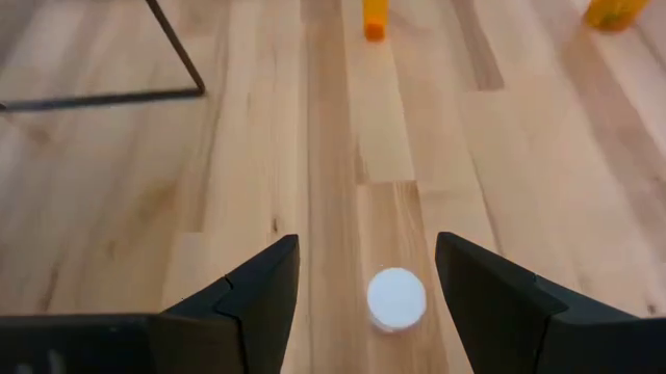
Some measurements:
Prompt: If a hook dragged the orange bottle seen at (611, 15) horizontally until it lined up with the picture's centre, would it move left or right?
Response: left

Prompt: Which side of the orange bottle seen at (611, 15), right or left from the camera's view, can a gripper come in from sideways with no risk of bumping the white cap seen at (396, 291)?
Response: right

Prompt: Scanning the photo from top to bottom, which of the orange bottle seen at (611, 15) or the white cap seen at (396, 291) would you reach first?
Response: the orange bottle

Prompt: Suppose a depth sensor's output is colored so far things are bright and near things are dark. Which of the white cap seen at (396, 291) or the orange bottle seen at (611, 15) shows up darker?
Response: the white cap

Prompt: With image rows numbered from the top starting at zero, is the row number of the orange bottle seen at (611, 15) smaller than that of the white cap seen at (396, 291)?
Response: yes

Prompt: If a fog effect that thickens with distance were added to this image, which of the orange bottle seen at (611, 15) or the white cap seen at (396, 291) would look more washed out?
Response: the orange bottle

